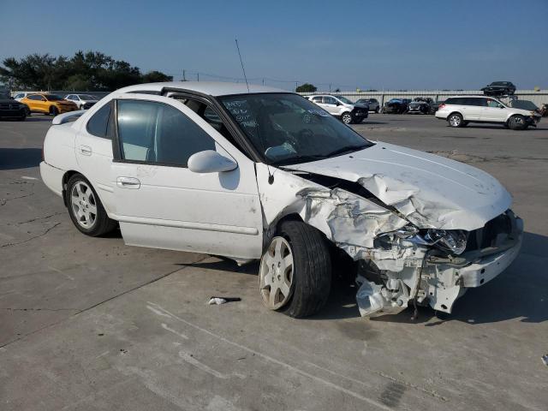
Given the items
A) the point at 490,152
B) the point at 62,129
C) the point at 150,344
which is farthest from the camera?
the point at 490,152

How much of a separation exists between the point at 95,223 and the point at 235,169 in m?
2.21

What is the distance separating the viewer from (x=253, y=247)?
3834 mm

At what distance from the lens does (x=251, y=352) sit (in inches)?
124

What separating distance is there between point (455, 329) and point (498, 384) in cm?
66

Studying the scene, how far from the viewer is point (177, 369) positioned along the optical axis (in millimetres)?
2990

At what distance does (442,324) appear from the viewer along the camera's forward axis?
11.6 feet

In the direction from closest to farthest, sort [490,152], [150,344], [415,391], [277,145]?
1. [415,391]
2. [150,344]
3. [277,145]
4. [490,152]

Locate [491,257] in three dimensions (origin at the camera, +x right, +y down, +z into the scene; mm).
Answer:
(1515, 360, 3395)

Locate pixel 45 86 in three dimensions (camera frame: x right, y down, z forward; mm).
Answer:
(-27338, -14310, 58500)

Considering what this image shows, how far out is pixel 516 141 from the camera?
16.8m

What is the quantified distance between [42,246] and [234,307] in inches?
104

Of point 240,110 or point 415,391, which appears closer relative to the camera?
point 415,391

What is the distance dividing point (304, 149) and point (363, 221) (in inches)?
39.7

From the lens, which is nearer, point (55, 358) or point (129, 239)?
point (55, 358)

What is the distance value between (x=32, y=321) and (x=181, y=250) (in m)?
1.26

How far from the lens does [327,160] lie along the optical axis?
3.89 meters

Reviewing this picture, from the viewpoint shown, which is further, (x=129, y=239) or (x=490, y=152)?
(x=490, y=152)

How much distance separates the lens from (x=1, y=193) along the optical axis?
778cm

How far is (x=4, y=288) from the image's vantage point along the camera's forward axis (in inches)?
165

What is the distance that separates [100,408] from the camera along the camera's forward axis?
8.64 ft

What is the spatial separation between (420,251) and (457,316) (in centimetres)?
81

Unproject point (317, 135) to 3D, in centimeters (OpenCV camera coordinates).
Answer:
(39, -63, 441)
